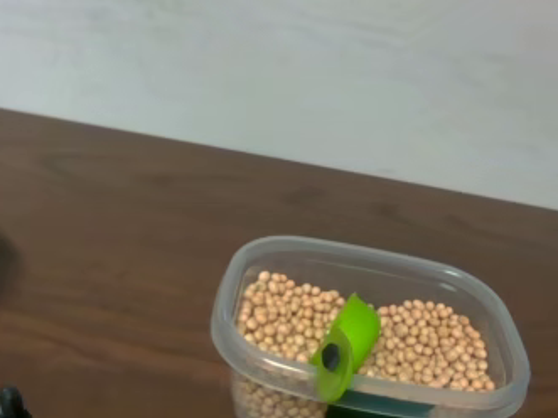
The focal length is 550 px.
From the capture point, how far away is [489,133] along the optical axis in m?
0.602

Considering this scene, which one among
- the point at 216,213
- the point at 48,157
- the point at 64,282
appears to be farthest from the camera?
the point at 48,157

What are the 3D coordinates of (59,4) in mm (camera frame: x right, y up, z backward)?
(-218, 203, -562)

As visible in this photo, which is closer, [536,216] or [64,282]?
[64,282]

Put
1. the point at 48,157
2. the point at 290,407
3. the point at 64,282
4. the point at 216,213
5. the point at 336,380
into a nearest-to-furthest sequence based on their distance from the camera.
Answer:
the point at 336,380, the point at 290,407, the point at 64,282, the point at 216,213, the point at 48,157

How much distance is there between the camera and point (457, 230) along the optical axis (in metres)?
0.554

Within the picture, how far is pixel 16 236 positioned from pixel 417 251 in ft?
1.103

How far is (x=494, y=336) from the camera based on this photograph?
294 millimetres

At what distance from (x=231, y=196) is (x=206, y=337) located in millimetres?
198

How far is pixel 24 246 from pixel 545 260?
470 mm

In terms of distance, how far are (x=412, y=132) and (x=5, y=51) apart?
0.439 meters

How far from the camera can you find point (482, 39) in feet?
1.828

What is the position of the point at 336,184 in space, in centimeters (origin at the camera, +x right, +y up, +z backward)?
(6.2, 2.5, -59.0)

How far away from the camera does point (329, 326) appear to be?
31.5 cm

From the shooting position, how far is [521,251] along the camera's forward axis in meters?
0.539

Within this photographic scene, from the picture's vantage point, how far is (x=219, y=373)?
32.4 cm

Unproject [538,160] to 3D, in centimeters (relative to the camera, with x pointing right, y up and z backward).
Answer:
(29.4, 5.4, -61.2)

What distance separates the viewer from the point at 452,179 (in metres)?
0.628

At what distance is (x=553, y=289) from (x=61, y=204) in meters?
0.439

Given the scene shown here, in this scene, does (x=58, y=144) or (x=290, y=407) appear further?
(x=58, y=144)

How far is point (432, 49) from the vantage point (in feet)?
1.848

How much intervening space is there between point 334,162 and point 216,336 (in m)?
0.396

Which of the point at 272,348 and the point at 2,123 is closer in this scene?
the point at 272,348
